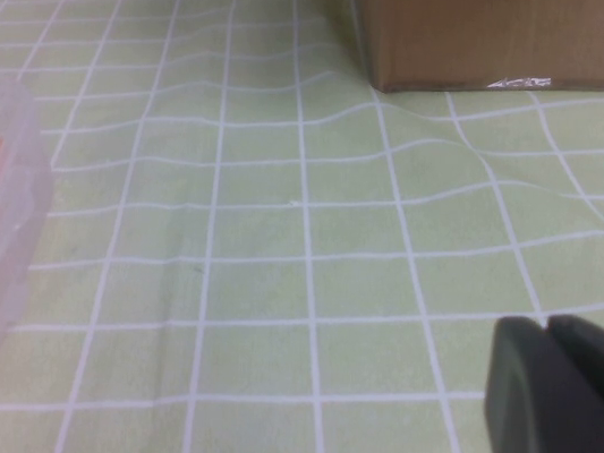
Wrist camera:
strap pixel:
strap not visible
